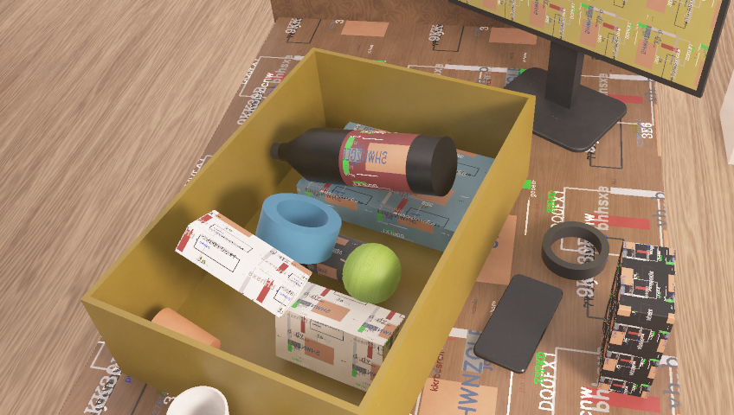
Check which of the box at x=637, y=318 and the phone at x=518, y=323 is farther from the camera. The phone
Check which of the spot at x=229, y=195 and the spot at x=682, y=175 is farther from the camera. The spot at x=682, y=175
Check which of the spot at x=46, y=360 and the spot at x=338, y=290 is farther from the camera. The spot at x=46, y=360
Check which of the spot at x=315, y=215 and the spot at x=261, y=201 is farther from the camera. The spot at x=261, y=201
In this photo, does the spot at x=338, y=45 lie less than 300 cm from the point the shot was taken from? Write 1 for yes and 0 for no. 1
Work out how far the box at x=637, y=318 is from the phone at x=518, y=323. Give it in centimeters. About 22.1 cm
